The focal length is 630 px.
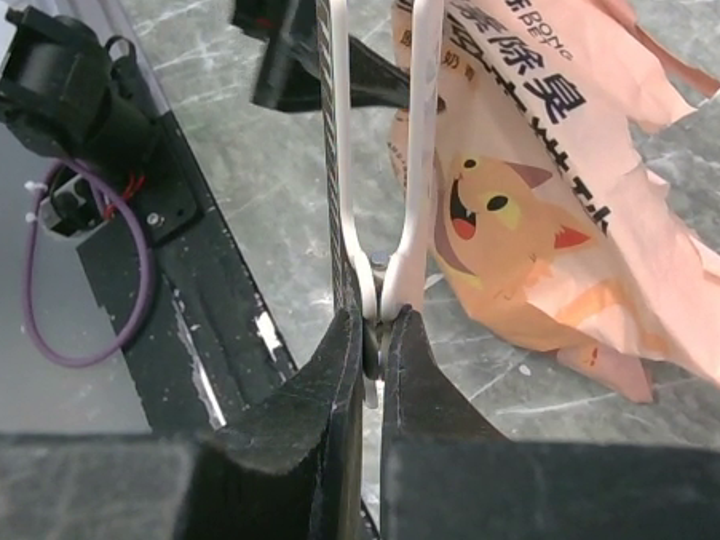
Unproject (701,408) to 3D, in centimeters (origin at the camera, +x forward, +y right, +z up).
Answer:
(35.7, 20.1, -8.1)

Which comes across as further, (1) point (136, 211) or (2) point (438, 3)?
(1) point (136, 211)

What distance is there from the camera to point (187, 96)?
1.863ft

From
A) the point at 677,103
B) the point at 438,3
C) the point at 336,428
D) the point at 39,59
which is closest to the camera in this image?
the point at 336,428

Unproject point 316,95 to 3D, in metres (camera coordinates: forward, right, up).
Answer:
(0.272, -0.018, 0.076)

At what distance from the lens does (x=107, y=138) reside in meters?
0.501

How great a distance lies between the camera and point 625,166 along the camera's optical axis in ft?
0.831

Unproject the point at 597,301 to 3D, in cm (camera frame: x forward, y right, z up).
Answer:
(29.3, 11.4, -1.5)

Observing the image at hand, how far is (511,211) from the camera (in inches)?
12.46

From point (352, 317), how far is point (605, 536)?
107 millimetres

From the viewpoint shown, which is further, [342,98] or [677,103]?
[677,103]

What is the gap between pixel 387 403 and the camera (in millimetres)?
93

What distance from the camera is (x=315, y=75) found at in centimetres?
25.5

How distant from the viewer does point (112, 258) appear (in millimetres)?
535

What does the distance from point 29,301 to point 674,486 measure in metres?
0.599

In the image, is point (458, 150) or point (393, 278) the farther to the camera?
point (458, 150)

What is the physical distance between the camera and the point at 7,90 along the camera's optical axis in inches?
16.46

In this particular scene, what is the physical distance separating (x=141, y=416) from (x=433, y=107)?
41.9 cm

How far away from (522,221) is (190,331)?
0.282 metres

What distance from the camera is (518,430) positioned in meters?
0.390

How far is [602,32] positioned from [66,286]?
0.460 meters

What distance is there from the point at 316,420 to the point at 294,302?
1.275ft

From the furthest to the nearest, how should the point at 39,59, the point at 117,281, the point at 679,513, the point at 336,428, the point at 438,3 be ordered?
the point at 117,281 > the point at 39,59 > the point at 438,3 > the point at 336,428 > the point at 679,513
